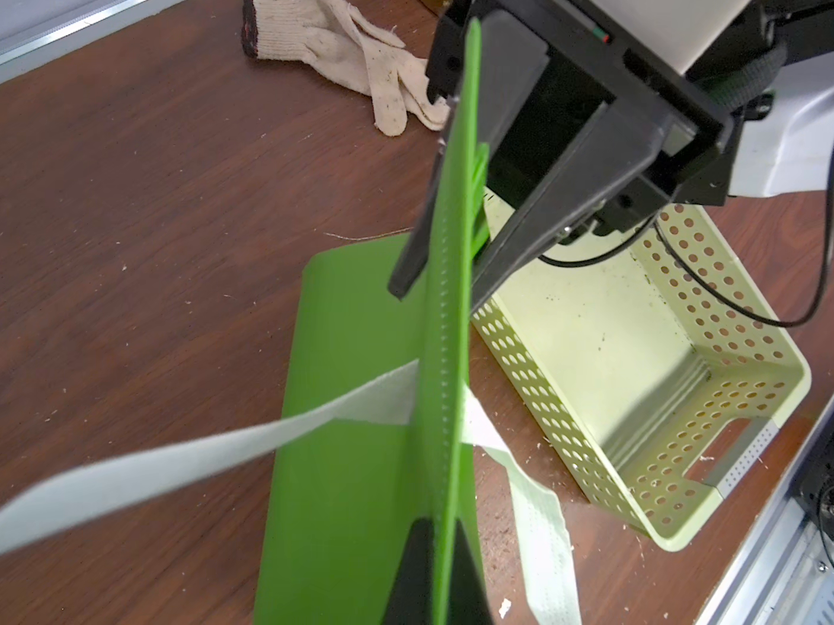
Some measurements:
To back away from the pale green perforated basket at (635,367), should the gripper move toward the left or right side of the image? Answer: left
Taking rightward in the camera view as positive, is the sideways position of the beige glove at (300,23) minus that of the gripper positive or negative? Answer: negative
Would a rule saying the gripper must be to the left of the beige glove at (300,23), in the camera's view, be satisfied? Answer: no
